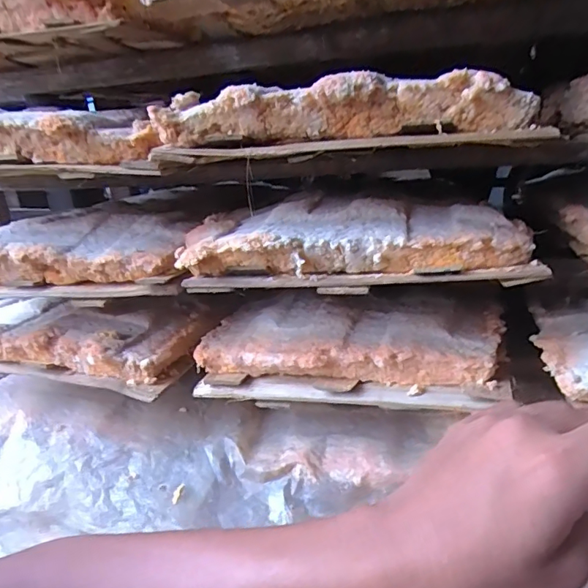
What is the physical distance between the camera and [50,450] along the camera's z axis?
0.421 m

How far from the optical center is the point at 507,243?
28.6 cm

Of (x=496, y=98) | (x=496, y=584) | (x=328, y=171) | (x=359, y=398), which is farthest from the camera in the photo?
(x=328, y=171)

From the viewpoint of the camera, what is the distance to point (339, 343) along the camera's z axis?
348mm

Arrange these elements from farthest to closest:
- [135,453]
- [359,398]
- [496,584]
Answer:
[135,453] > [359,398] > [496,584]

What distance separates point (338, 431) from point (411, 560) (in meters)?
0.217

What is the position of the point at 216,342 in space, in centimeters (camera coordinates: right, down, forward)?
(-6.3, 3.9, 39.4)

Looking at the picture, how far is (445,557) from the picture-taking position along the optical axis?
18.1 centimetres

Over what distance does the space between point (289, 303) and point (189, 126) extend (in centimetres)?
18.0

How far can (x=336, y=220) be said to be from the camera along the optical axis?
13.15 inches

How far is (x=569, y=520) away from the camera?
17.3cm

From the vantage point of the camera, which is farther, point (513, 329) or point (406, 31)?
point (513, 329)

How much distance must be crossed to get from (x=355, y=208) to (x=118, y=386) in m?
0.228

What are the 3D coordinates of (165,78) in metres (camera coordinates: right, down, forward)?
(-0.106, -0.177, 0.403)

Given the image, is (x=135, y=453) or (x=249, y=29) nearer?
(x=249, y=29)

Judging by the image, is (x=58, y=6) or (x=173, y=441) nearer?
(x=58, y=6)

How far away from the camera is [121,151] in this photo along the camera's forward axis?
337 mm

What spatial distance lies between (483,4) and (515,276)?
180 millimetres

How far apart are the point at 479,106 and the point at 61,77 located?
370mm

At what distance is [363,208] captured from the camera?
1.120 ft

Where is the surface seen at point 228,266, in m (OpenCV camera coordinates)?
(-0.043, -0.018, 0.321)

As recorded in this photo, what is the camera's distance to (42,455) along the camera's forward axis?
0.417 metres

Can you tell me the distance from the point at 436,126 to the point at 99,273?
25.4cm
